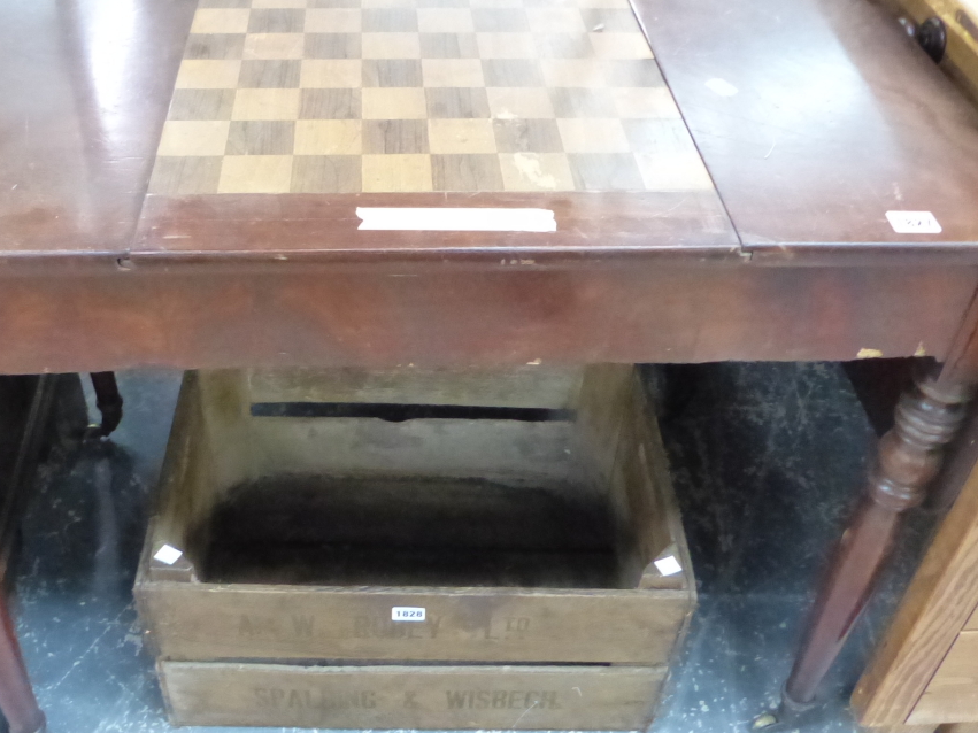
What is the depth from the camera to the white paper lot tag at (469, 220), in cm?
70.0
